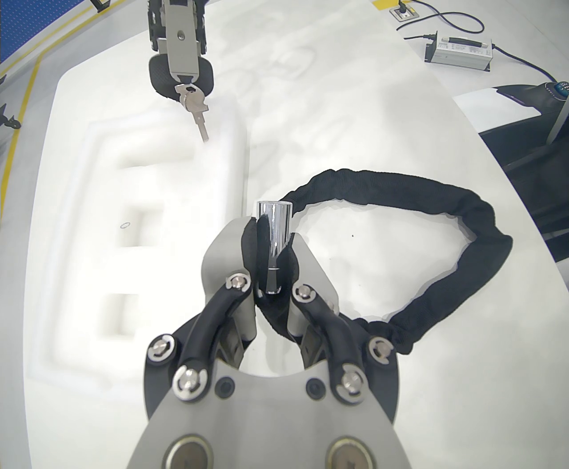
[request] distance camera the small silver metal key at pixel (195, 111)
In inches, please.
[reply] I'd say 8.2 in.
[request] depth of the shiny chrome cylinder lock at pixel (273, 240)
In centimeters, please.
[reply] It's roughly 11.1 cm from the lens.
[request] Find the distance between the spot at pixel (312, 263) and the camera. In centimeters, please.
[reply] I'd say 10.0 cm.
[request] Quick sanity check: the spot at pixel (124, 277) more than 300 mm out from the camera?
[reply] Nope.
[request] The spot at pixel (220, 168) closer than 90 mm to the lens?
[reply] Nope.
